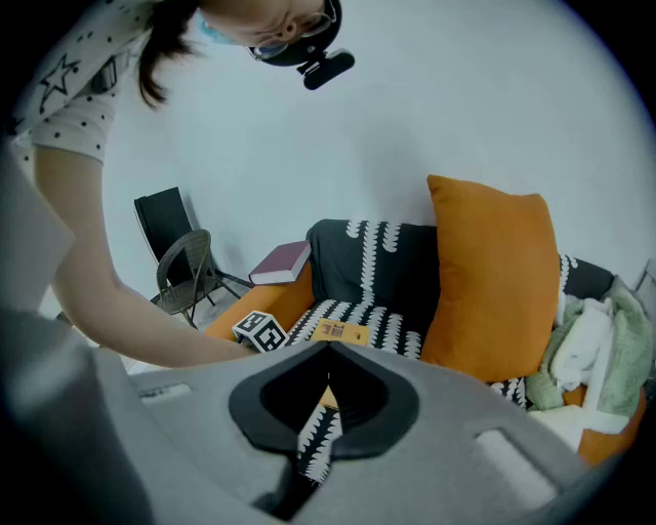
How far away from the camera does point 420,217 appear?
1.436 feet

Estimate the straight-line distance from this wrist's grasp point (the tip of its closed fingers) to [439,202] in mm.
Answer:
384

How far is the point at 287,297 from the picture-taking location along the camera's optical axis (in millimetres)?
494

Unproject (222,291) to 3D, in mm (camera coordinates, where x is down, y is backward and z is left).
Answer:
(236, -1207, 941)

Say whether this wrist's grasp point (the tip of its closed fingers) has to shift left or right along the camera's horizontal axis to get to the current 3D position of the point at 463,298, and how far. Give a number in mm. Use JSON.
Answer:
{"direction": "right", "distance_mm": 274}

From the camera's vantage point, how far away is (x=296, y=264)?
0.457 metres

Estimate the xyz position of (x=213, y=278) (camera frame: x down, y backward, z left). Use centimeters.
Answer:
(8.1, -81.1, 70.0)

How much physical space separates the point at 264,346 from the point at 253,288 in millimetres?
253

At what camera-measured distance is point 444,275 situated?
29.6cm

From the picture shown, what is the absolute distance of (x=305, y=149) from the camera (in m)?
0.480

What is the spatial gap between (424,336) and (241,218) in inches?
39.86

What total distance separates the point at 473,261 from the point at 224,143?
110.4 cm

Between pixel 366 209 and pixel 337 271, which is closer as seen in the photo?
pixel 366 209

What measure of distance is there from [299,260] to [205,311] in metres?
1.142

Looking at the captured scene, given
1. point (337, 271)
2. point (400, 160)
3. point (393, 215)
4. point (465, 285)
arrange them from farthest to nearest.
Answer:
1. point (337, 271)
2. point (393, 215)
3. point (400, 160)
4. point (465, 285)

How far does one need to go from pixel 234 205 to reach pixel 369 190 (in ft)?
2.455

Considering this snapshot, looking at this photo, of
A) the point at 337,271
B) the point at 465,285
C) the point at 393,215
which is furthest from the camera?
the point at 337,271

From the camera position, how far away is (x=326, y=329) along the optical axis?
0.457 meters

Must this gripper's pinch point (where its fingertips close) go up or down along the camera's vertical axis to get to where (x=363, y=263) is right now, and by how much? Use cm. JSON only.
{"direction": "up", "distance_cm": 6.0}

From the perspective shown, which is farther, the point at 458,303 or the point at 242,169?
the point at 242,169

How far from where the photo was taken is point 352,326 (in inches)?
17.97

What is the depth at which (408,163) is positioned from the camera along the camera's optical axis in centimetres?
37.9

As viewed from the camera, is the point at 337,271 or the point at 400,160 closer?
the point at 400,160

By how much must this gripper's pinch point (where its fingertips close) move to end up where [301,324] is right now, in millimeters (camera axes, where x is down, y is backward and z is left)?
(160, -425, 92)

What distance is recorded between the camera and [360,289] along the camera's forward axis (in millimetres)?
573

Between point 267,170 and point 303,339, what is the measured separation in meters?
0.686

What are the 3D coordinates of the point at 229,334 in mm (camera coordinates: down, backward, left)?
(183, -346, 263)
